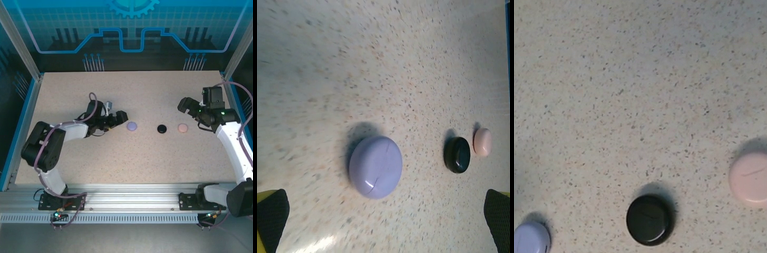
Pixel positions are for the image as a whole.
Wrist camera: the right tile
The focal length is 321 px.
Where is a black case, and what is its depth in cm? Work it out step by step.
Pixel: (649, 220)
Endpoints: (649, 194), (649, 245)
Size in the image = 245 − 194 = 51 px
Actual size ≈ 4.7 cm
Distance = focal length × actual size / size in the image = 321 × 4.7 / 51 = 29.6 cm
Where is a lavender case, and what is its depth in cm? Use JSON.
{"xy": [530, 242], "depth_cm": 35.2}
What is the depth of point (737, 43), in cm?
31.0
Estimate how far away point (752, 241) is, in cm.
27.8
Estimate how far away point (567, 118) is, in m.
0.382
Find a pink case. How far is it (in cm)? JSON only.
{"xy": [758, 175], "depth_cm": 26.4}
